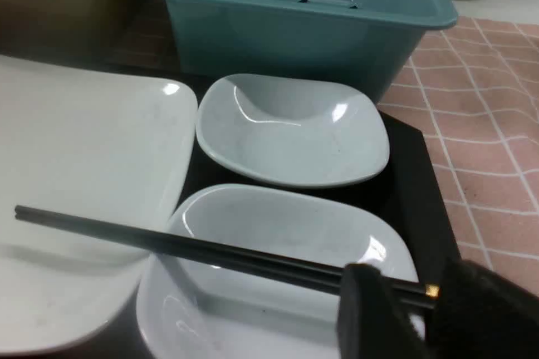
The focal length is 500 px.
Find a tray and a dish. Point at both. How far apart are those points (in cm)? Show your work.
Tray: at (400, 195), depth ≈ 31.7 cm
Dish: at (291, 131), depth ≈ 39.0 cm
Offset in the image plane ≈ 7.4 cm
Depth offset = 39.0 - 31.7 = 7.3 cm
Total distance = √(offset in the image plane² + depth offset²) = √(7.4² + 7.3²) = 10.4 cm
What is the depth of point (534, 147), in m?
0.425
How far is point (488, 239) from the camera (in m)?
0.341
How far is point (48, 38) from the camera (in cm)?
41.9
